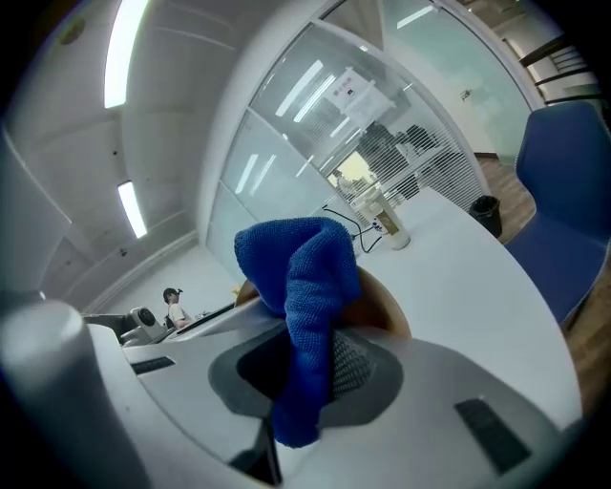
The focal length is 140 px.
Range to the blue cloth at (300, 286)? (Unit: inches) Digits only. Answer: 3.3
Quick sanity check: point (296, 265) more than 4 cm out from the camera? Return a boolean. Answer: True
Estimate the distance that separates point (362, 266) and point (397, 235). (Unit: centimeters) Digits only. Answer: 16.7
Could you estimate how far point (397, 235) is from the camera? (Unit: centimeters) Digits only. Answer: 36.0
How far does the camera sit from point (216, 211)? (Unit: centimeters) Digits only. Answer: 220.5
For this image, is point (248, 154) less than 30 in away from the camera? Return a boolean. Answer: False
